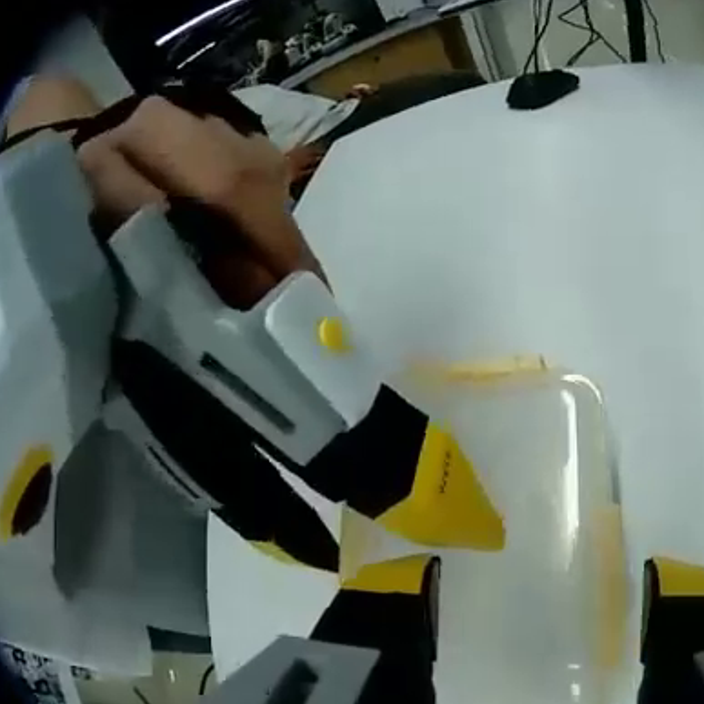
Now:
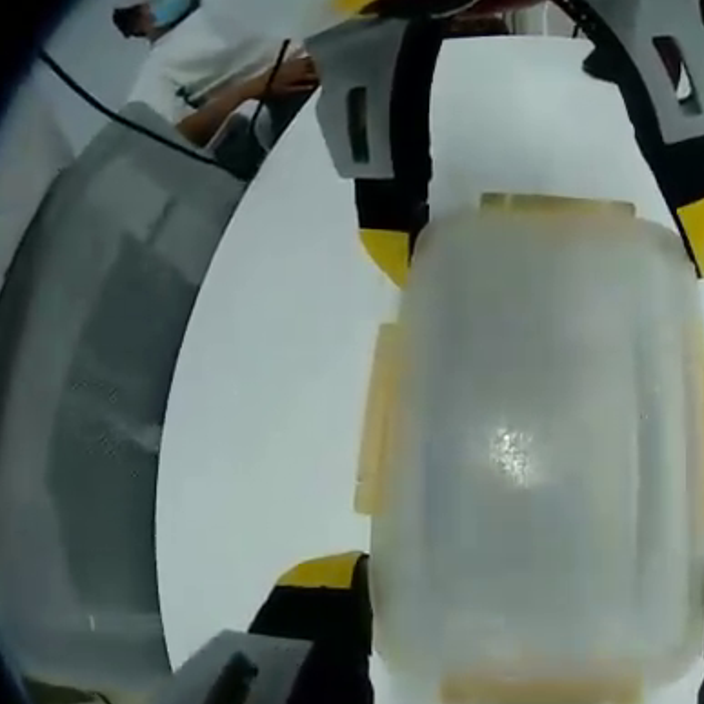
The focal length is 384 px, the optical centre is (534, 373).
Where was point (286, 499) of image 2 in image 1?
hidden
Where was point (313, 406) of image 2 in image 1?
hidden
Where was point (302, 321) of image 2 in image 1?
hidden
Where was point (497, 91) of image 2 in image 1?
[439, 145]
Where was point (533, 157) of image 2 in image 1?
[459, 188]
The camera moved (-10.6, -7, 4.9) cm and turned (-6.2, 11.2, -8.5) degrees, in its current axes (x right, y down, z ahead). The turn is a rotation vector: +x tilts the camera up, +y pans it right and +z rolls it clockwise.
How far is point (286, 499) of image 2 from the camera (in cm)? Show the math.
Same point in image 1: hidden, so can't triangulate
Depth by eye ≈ 16.8 cm
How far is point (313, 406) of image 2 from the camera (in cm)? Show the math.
Same point in image 1: hidden, so can't triangulate
Depth by eye ≈ 18.6 cm
